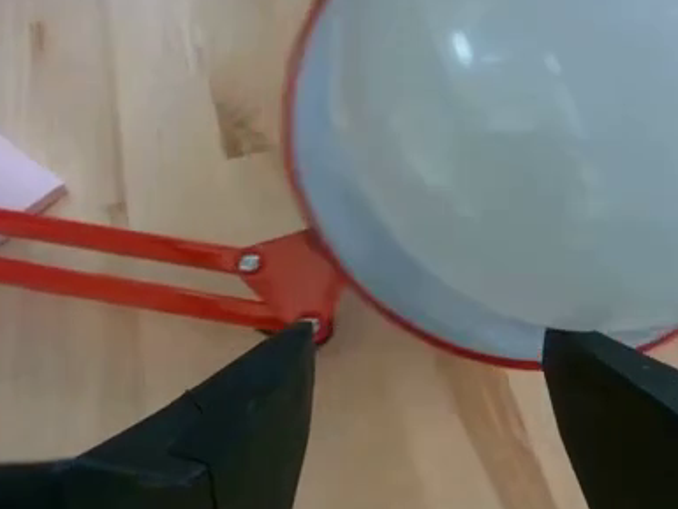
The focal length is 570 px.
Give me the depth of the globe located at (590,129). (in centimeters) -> 9.1cm
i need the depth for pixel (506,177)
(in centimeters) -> 9.6cm
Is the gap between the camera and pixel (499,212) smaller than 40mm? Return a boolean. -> false
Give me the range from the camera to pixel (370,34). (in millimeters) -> 104mm
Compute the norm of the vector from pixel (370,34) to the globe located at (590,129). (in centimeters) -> 4.3cm
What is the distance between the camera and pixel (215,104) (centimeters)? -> 30.0cm
